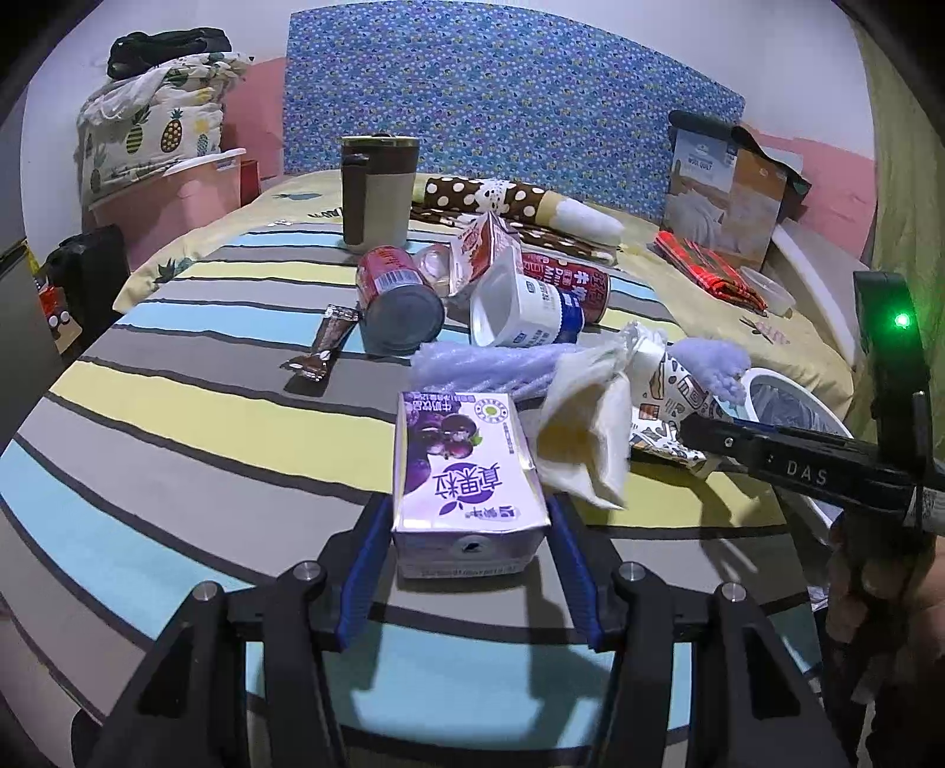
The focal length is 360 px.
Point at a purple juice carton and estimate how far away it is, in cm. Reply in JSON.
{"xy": [471, 513], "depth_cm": 11.0}
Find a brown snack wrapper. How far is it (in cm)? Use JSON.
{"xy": [339, 321], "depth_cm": 24.4}
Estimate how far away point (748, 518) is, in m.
0.167
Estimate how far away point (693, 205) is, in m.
1.001
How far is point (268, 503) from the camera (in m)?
0.141
